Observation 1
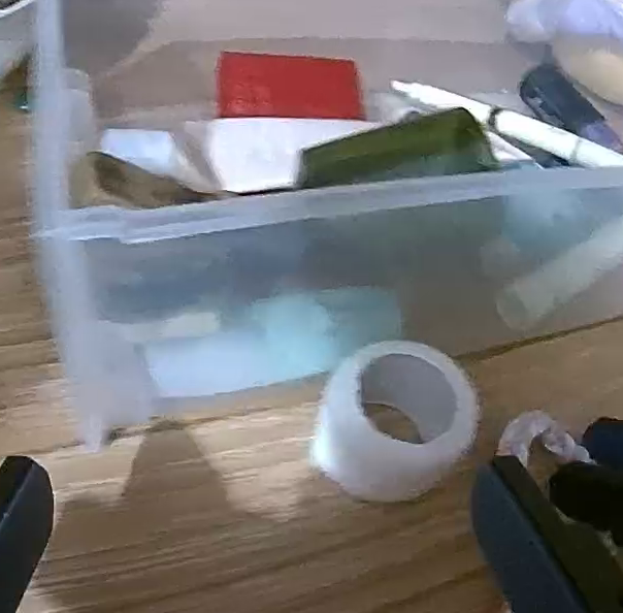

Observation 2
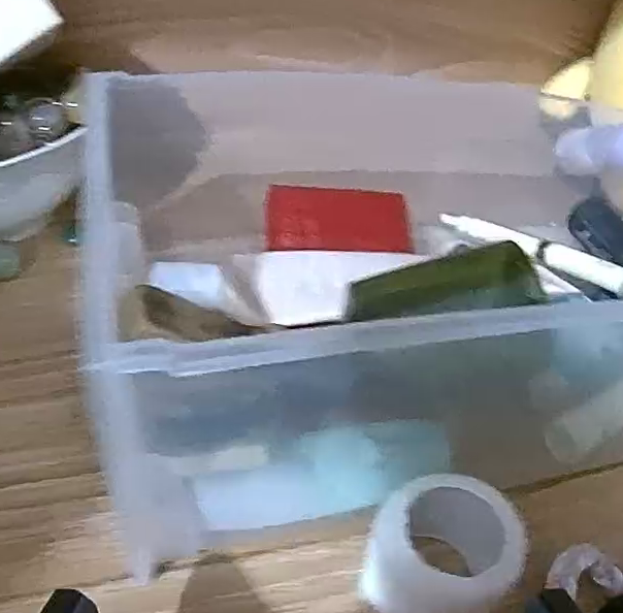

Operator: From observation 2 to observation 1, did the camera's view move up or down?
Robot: down
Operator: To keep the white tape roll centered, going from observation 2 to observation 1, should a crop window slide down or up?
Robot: up
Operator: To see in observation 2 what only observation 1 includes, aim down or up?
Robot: down
